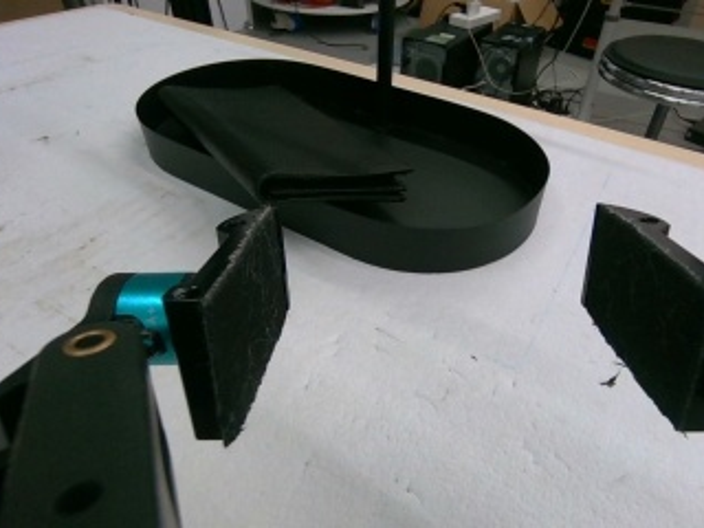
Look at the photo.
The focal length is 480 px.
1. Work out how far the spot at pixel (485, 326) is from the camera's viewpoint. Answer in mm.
222 mm
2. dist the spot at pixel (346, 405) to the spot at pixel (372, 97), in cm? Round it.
26 cm
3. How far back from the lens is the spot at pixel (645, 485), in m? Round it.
0.16 m
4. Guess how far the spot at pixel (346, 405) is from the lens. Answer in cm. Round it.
19 cm
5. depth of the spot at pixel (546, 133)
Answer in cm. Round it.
38 cm
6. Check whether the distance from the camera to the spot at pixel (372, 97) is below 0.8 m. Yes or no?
yes
